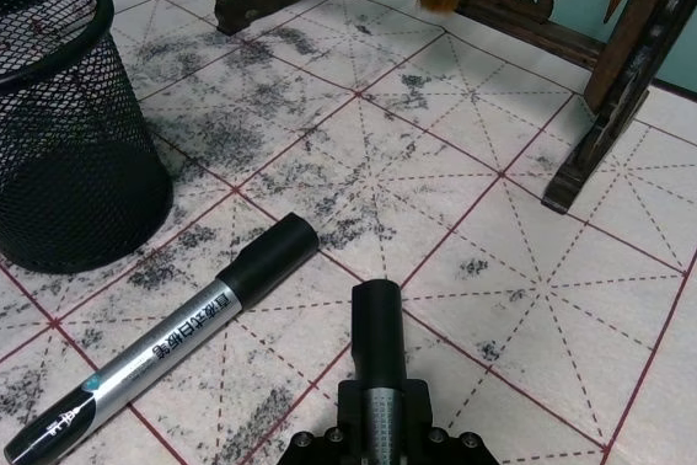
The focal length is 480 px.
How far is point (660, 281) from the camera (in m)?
0.220
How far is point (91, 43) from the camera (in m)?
0.160
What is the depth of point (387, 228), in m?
0.235
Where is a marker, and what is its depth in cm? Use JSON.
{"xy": [287, 244], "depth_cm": 20.9}
